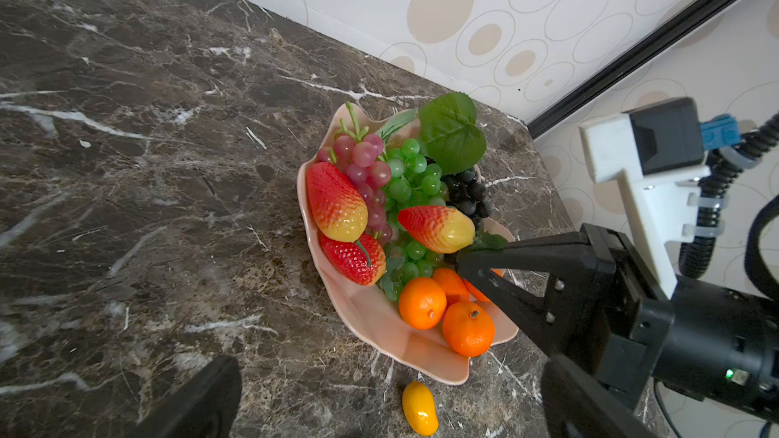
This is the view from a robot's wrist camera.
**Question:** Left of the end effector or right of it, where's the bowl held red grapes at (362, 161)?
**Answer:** Measured against the claw, the bowl held red grapes at (362, 161) lies left.

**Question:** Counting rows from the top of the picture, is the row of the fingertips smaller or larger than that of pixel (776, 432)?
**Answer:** The row number is smaller for the fingertips.

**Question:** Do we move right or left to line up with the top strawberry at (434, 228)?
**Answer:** Horizontally, the top strawberry at (434, 228) is offset from the gripper to the right.

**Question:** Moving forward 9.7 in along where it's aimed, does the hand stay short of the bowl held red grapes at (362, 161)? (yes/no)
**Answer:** No.

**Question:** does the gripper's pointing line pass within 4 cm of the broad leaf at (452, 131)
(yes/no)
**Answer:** No.

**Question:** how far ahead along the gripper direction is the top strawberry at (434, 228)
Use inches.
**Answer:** For the fingertips to be even with the top strawberry at (434, 228), the arm must advance 4.8 in.

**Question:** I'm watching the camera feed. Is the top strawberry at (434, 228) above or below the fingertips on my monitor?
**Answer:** The top strawberry at (434, 228) appears above the fingertips in the shot.

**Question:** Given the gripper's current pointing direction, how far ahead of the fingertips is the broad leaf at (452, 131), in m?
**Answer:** The along-axis distance from the fingertips to the broad leaf at (452, 131) works out to 0.246 m.

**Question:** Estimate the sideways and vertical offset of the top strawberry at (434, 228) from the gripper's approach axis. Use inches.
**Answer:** To line the gripper up with the top strawberry at (434, 228) in its own frame, it should move 1.3 in right and 1.1 in down.

